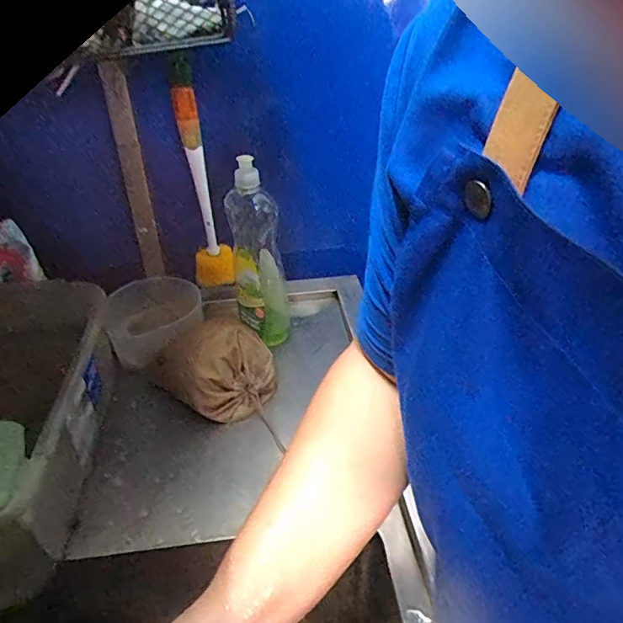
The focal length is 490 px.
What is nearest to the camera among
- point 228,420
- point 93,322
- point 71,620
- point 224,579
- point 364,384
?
point 224,579

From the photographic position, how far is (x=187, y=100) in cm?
63.8

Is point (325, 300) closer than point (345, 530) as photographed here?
No

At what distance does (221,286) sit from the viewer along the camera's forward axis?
78.7 cm

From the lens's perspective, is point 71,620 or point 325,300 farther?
point 325,300

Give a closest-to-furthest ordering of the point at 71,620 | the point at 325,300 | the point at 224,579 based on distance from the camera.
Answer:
the point at 224,579
the point at 71,620
the point at 325,300

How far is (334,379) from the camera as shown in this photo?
37.6cm

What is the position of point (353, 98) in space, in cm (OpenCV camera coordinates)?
(5.5, -28.2, 64.3)

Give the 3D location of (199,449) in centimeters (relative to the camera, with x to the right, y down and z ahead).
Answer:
(-13.6, 16.8, 59.0)

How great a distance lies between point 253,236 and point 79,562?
1.385ft

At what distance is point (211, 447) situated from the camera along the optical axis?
0.593 meters

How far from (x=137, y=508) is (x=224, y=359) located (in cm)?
19.3

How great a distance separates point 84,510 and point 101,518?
0.022 metres

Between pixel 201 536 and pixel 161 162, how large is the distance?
517 millimetres

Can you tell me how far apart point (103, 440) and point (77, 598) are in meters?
0.169

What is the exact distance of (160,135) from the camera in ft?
2.099

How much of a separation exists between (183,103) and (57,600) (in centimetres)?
58.1

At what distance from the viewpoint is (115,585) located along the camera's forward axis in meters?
0.493

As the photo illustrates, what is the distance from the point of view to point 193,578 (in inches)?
19.67

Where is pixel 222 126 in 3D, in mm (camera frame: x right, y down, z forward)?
(-118, -245, 644)

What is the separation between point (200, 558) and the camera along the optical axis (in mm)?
490

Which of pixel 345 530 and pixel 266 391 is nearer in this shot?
pixel 345 530

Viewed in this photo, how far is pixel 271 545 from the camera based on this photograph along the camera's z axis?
0.311 meters
